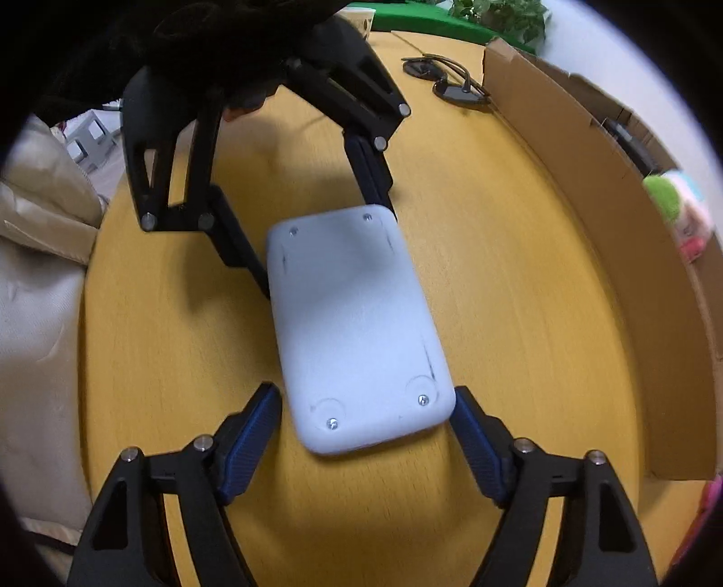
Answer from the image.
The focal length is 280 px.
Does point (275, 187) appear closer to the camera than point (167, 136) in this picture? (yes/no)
No.
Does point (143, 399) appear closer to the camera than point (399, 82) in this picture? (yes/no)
Yes.
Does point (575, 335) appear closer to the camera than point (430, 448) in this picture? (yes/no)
No.
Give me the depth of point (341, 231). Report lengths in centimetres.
11.3 centimetres.
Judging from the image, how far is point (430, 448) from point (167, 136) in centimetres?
16.3 centimetres.
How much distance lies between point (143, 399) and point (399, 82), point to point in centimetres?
35.5 centimetres.
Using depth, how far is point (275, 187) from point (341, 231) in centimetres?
7.6 centimetres.
